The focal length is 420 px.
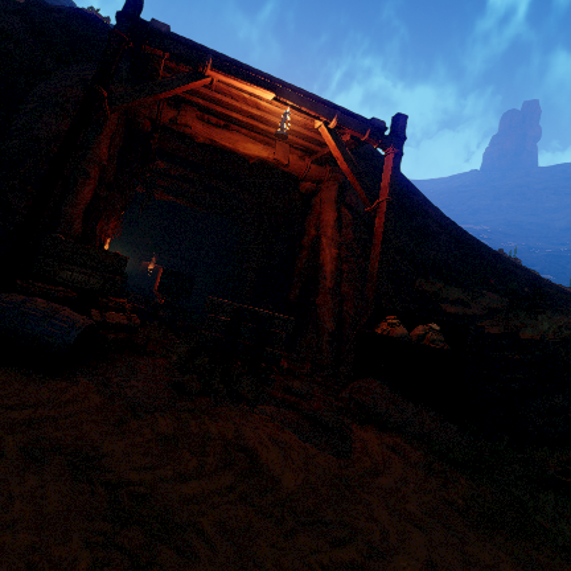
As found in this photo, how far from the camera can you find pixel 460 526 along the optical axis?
3626mm

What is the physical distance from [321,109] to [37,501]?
640 centimetres

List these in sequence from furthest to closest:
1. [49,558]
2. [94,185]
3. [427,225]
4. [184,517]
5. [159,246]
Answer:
[159,246] → [427,225] → [94,185] → [184,517] → [49,558]

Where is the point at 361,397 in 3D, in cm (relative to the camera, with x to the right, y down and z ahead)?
(99, 145, 574)

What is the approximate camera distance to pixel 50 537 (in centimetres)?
207

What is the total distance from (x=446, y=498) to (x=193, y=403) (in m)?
2.52

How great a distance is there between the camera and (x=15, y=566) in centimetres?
179

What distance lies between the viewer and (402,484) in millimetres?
4182

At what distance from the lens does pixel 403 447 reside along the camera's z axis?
4.98m

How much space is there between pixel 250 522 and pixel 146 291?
1945 centimetres

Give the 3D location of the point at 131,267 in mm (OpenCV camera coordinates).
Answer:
(-9522, -1179, 25606)

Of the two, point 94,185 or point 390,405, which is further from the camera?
point 94,185

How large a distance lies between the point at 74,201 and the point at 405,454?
19.5 ft

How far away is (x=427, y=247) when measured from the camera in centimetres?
1066

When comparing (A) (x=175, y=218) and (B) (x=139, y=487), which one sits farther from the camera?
(A) (x=175, y=218)

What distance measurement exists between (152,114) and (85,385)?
235 inches

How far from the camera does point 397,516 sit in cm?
351

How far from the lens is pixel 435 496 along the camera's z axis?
160 inches

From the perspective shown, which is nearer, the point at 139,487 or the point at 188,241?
the point at 139,487

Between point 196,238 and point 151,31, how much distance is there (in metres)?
15.9

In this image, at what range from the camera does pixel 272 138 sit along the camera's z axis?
8.90 metres

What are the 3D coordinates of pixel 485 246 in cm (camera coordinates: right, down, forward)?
(575, -118, 1243)

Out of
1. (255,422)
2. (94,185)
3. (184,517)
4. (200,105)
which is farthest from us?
(200,105)
